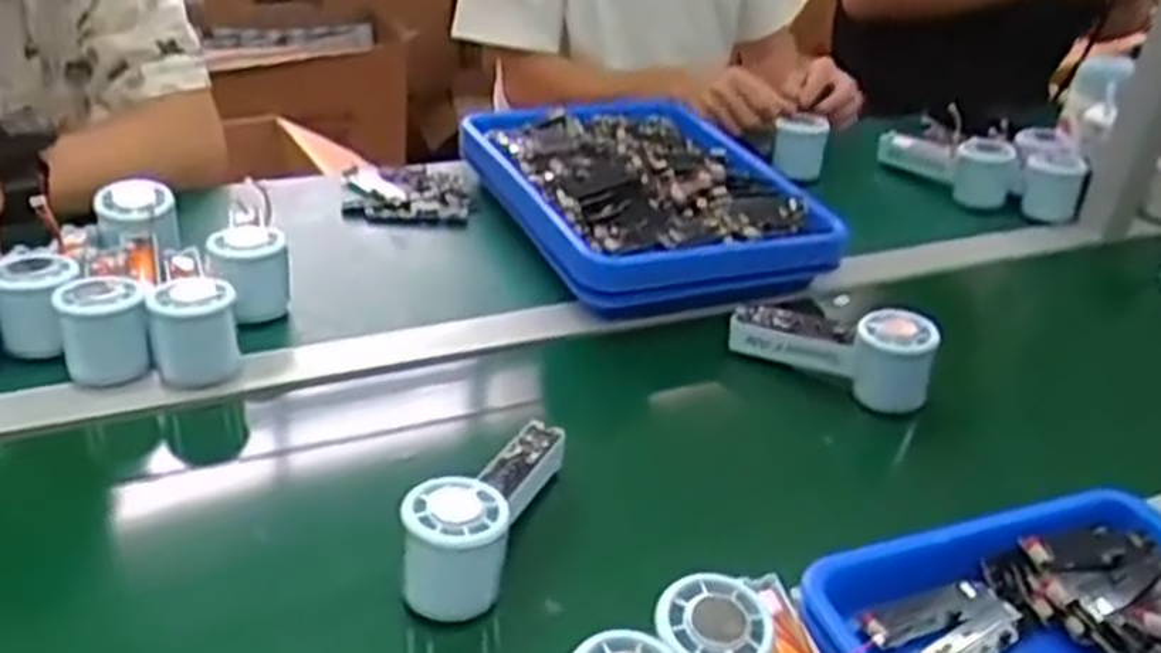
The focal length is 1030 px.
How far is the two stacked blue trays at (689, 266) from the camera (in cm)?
93.8
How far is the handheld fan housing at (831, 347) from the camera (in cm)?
76.7
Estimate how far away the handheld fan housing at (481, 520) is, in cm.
60.8
